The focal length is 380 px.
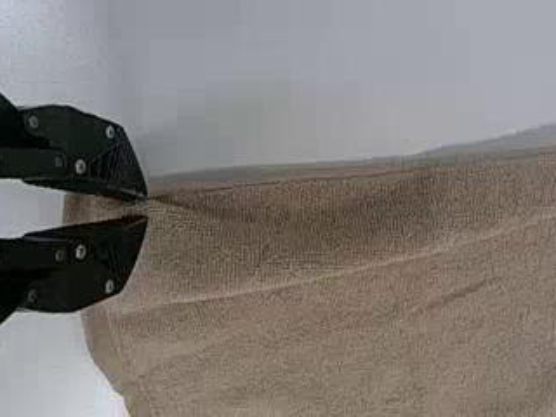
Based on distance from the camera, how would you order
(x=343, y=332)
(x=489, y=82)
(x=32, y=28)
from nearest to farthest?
(x=32, y=28), (x=489, y=82), (x=343, y=332)

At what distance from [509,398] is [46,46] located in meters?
0.399

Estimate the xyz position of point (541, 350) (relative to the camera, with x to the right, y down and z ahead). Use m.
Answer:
(0.208, 0.112, 0.298)

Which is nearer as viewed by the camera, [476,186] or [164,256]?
[164,256]

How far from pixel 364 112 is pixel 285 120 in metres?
0.046

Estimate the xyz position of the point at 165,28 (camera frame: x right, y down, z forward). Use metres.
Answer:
(-0.056, -0.090, 0.187)

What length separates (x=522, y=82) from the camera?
22.8 cm

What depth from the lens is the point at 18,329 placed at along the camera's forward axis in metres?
0.221

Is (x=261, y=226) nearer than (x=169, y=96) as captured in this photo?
No

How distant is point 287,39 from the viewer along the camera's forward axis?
19.9 cm

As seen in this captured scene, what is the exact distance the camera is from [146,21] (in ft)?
0.607

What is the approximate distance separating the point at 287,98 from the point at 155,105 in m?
0.071

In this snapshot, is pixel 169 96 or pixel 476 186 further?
pixel 476 186

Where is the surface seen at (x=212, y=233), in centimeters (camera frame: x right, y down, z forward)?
(-3.8, 1.5, 21.9)

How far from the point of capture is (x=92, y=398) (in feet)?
0.803

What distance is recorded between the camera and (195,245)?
21.7 centimetres

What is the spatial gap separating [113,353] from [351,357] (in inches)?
6.23

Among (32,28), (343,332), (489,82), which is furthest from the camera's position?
(343,332)

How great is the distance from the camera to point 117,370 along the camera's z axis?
0.239 metres

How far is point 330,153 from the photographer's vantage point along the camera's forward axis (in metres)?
0.221

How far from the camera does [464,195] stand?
241mm

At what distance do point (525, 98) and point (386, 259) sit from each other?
13.1 centimetres
